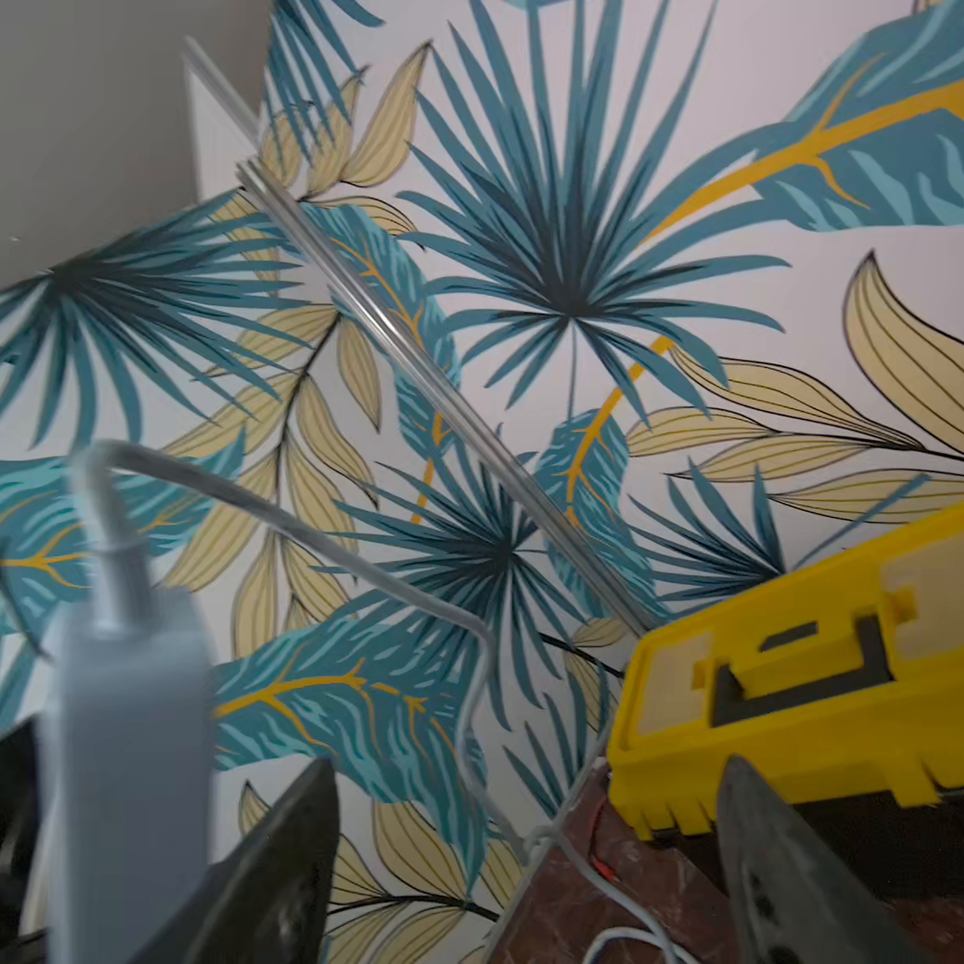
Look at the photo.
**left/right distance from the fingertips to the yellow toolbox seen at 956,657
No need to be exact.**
right: 25 cm

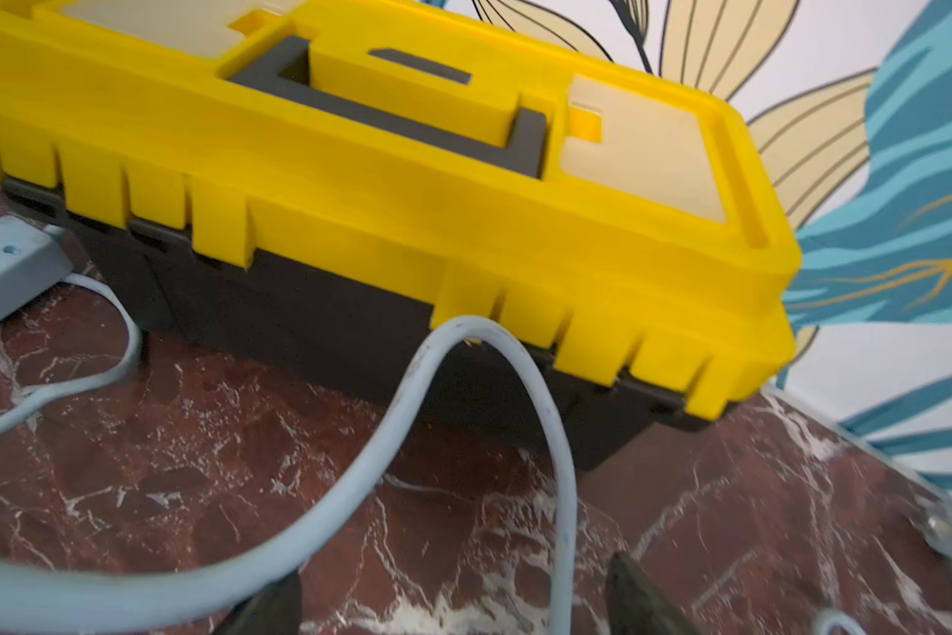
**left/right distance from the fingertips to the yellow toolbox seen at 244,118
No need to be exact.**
left: 8 cm

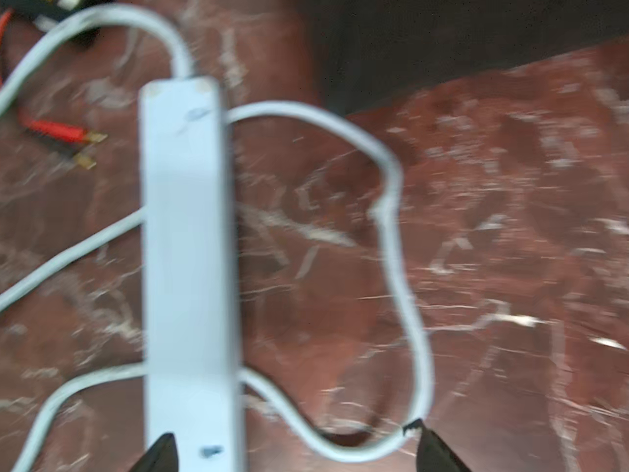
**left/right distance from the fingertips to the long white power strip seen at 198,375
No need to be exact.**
left: 5 cm

